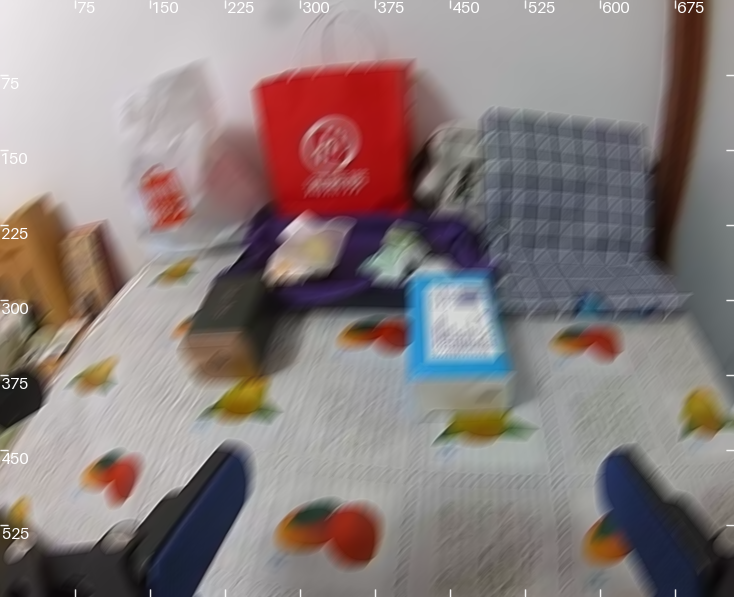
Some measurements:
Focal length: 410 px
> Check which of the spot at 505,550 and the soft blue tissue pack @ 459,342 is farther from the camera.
the soft blue tissue pack @ 459,342
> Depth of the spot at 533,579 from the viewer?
9 inches
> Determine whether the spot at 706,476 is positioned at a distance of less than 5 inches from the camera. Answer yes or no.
no
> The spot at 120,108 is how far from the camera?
21 inches
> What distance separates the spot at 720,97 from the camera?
17 inches
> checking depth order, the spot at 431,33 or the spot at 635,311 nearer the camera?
the spot at 635,311
